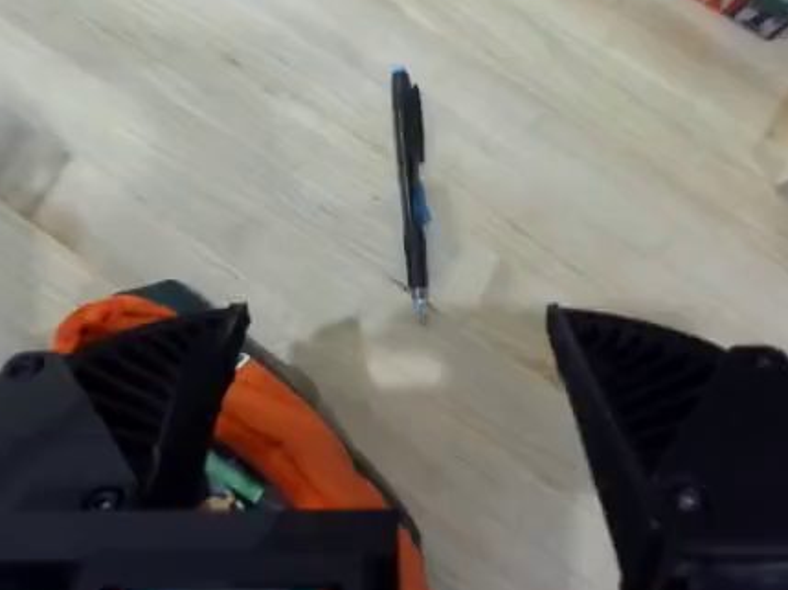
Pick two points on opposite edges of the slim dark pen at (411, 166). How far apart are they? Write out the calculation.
Physical size: about 14.6 cm
Edges: (403, 68), (424, 319)
Size in the image = sqrt((424 - 403)^2 + (319 - 68)^2) = 252 px
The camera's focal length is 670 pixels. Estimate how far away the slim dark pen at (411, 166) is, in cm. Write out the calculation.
Distance = focal length * physical size / size in the image = 670 * 14.6 / 252 = 38.8 cm
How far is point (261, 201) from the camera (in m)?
0.391
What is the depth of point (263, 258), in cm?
38.7
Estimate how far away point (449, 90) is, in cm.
39.8
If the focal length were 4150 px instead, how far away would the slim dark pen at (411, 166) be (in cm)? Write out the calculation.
Distance = focal length * physical size / size in the image = 4150 * 14.6 / 252 = 240.4 cm
